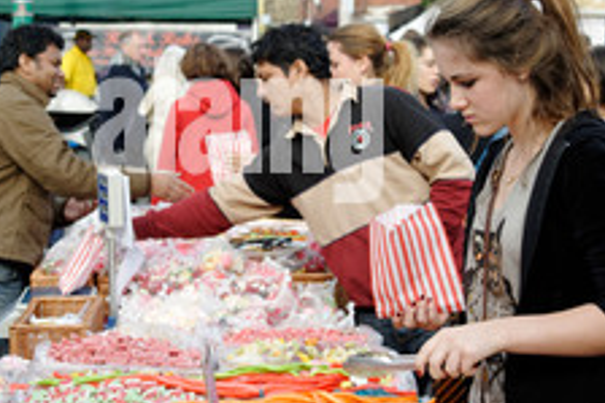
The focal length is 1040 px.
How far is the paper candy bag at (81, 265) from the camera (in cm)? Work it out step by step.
Endpoints: (101, 229), (61, 293)
Actual size ≈ 30.9 cm
Size in the image = √((101 − 61)² + (293 − 229)²) = 75 px
Distance = focal length × actual size ÷ size in the image = 1040 × 30.9 ÷ 75 = 428.5 cm
